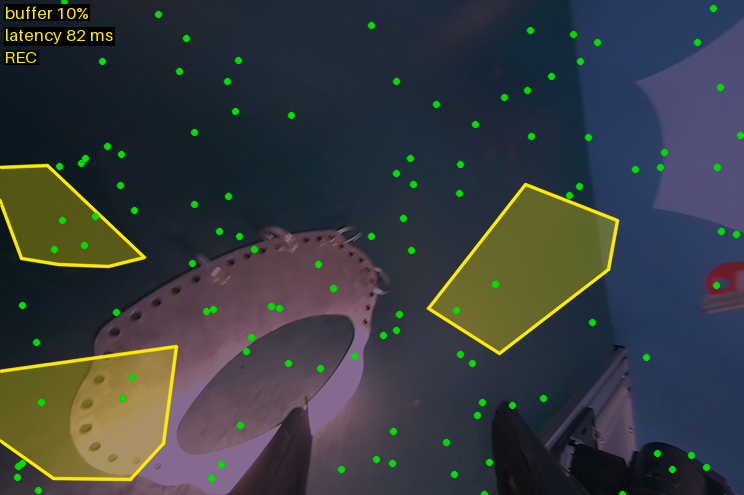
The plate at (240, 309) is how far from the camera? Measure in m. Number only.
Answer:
0.190
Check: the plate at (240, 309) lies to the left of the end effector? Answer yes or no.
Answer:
yes
